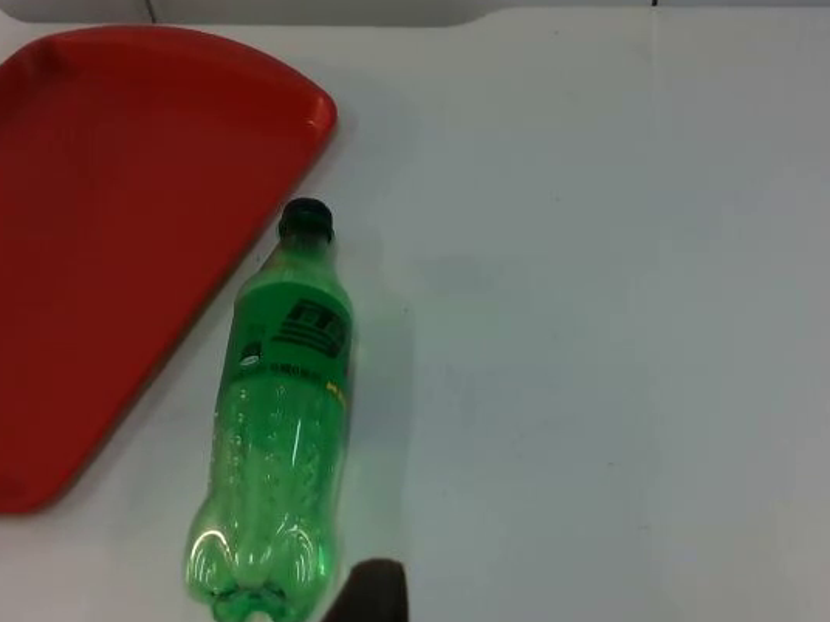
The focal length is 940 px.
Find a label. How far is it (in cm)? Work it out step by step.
Pixel: (291, 330)
Edges: (231, 330), (349, 348)
Size in pixels = √((349 − 231)² + (348 − 330)²) = 119 px
Real size ≈ 5.8 cm
Distance = focal length × real size ÷ size in pixels = 940 × 5.8 ÷ 119 = 45.8 cm
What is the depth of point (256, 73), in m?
0.649
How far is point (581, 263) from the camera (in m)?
0.551
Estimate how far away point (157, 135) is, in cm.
64.4
